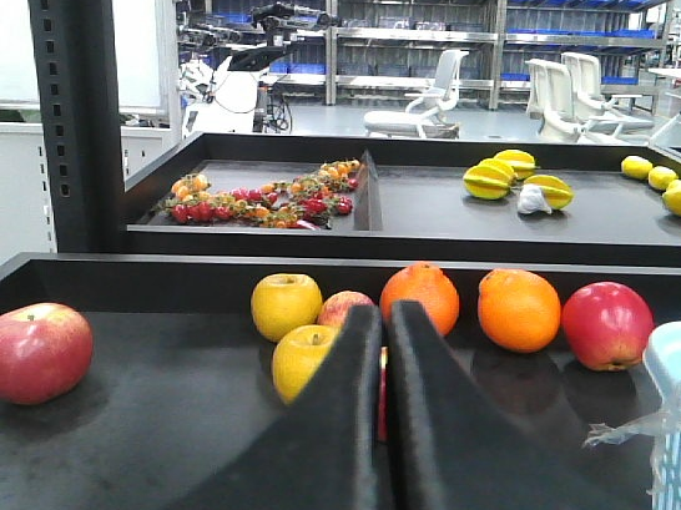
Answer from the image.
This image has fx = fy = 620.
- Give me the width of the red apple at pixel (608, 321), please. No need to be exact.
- The red apple at pixel (608, 321): about 89 millimetres.
